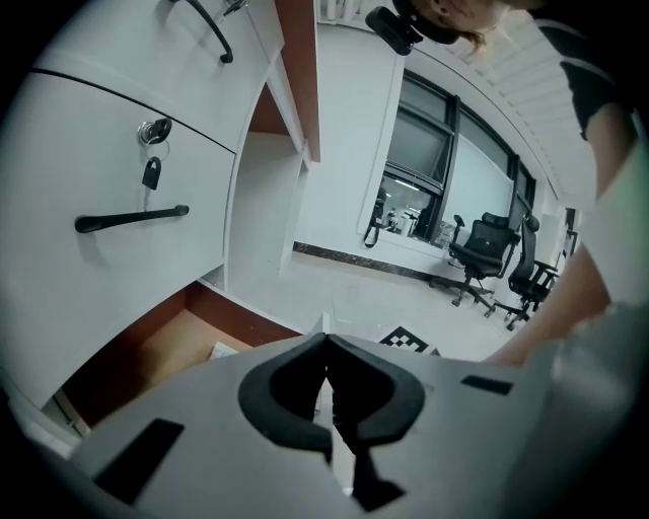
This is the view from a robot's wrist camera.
Depth reading at the surface at (398,212) in meters? Just the number. -> 1.65
What's the spatial distance between the surface at (330,295) and the surface at (438,209) in meters? Just the number. -> 1.78
From the surface at (366,320), how far is the surface at (398,212) in meters? Just the number. -> 1.47
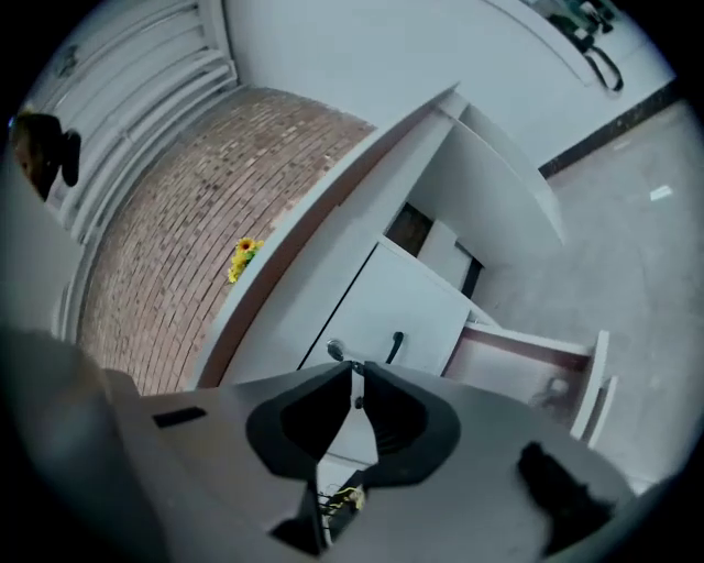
Depth reading at the round lock seen at (336,353) in meters? Just the number. -> 0.18
What's the spatial distance between the round lock seen at (336,353) and the black handle seen at (395,346) in meters? Just the number. -> 0.08
From the surface at (452,273), how far is the surface at (409,177) in meters? Just the number. -> 0.70
